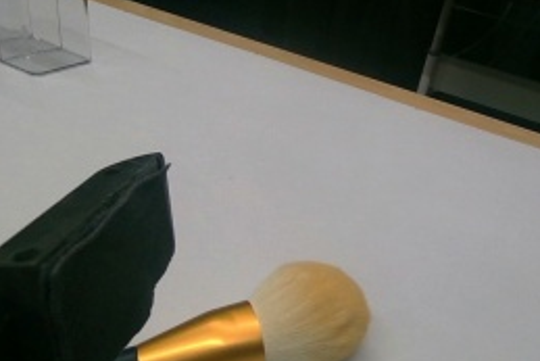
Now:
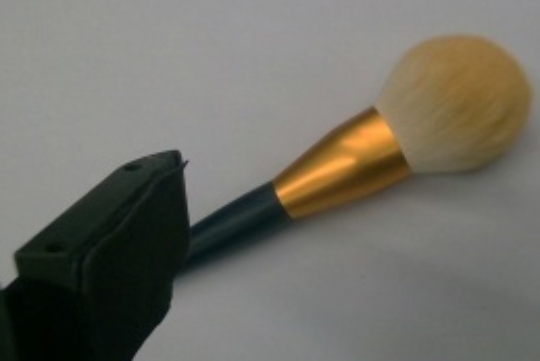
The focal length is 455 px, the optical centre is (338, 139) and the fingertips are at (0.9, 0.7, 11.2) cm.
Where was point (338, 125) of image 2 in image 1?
[214, 308]
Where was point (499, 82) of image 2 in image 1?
[347, 297]
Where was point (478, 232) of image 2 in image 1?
out of view
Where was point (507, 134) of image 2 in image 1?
[348, 340]
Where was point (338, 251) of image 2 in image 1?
out of view
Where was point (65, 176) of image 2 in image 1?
out of view
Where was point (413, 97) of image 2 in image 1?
[281, 293]
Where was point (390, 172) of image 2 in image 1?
[248, 357]
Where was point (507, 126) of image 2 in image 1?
[349, 333]
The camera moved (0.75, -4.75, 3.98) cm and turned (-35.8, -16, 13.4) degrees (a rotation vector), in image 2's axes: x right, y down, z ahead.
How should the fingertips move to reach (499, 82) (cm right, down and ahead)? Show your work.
Same point in image 1: (347, 297)
Lens distortion: small
Corrected for the turn = (347, 297) rotated by (35.8, 16, -13.4) degrees = (484, -19)
Disparity in y = -19 − 82 = -101 px
Pixels from centre = -19 − 139 = -158 px
Depth = (focal length × move down − pixels from centre × move ahead) ÷ disparity = (455 × (-4.75) − (-158) × 3.98) ÷ (-101) = (-2161.25 − (-628.84)) ÷ (-101) = -1532.41 ÷ (-101) = 15.2 cm
Right of the camera = (x − centre x) × depth ÷ focal length = (499 − 338) × 15.2 ÷ 455 = 5.4 cm
Down from the camera = (y − centre y) × depth ÷ focal length = (82 − 139) × 15.2 ÷ 455 = -1.9 cm
From the fingertips = (right, down, depth) − fingertips = (5.4, -1.9, 15.2) − (0.9, 0.7, 11.2) = (4.5, -2.6, 4.0) cm
Between the fingers? no
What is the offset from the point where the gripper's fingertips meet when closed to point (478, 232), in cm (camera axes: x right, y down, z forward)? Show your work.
Same point in image 1: out of view, so can't triangulate
Depth ≈ 16.4 cm
Right of the camera = (x − centre x) × depth ÷ focal length = (478 − 338) × 16.4 ÷ 455 = 5.0 cm
Down from the camera = (y − centre y) × depth ÷ focal length = (232 − 139) × 16.4 ÷ 455 = 3.4 cm
From the fingertips = (right, down, depth) − fingertips = (5.0, 3.4, 16.4) − (0.9, 0.7, 11.2) = (4.1, 2.7, 5.2) cm
Between the fingers? no
